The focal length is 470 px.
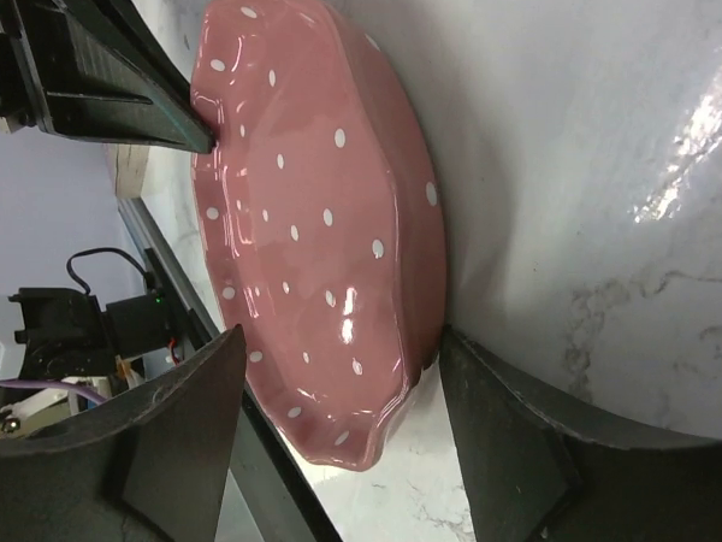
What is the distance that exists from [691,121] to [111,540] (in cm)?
11.8

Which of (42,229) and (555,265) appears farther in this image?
(42,229)

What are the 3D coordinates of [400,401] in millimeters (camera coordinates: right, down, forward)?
(12, 39, 140)

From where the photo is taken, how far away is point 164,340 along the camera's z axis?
49.8 centimetres

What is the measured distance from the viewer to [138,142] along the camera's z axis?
24.9cm

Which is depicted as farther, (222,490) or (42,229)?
(42,229)

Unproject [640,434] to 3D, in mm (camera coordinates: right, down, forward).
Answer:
(41, 24, 68)

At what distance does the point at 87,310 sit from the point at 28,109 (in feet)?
0.925

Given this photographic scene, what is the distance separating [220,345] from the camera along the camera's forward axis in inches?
4.90

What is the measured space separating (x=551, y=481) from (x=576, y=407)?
2.0 cm

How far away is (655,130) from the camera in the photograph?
0.297 ft

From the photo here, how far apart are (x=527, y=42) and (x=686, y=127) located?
1.56 inches

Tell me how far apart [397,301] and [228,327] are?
163mm

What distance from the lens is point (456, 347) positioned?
0.130 meters

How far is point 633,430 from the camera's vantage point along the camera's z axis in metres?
0.071

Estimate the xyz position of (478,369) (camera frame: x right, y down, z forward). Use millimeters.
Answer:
(27, 23, 110)

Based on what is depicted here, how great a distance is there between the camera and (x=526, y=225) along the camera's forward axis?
11.9 cm

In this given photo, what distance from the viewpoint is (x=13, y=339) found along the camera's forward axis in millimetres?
399

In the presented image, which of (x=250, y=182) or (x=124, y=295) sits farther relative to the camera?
(x=124, y=295)

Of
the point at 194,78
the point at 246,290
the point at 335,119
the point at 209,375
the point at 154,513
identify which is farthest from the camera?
the point at 246,290

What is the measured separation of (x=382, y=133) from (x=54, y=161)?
69.9cm

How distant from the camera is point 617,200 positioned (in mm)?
99

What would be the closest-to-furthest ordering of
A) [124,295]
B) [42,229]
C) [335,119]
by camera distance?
1. [335,119]
2. [42,229]
3. [124,295]
